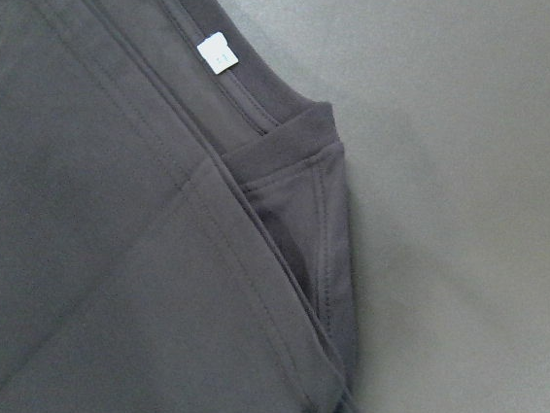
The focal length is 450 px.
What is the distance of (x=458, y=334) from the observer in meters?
0.197

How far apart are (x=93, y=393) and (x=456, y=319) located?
0.170m

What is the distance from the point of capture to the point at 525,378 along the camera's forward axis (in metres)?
0.193

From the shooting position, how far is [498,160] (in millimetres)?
199

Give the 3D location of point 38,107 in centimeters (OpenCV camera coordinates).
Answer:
(-12.3, -5.2, 23.5)

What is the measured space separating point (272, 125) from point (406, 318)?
10.6 cm

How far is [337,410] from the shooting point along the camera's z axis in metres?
0.164

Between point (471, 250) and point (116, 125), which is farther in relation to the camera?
point (116, 125)

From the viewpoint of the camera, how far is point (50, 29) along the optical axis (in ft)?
0.773

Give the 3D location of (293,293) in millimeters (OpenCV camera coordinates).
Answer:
(8, 37, 188)

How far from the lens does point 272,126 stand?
20.8 cm

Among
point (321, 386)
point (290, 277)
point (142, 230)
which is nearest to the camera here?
point (321, 386)

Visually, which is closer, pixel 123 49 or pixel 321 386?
pixel 321 386

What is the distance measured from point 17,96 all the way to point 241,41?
0.123m

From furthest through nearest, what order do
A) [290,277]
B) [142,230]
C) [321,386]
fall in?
[142,230] → [290,277] → [321,386]

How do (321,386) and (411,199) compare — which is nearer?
(321,386)

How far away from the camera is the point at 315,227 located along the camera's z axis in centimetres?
19.7

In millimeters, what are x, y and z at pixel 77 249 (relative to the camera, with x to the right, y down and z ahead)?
(-98, 21, 225)

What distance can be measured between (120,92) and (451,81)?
158mm

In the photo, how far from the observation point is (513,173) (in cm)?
19.8

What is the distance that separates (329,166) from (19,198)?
160mm

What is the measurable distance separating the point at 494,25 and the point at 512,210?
85 millimetres

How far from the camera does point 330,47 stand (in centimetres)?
21.1
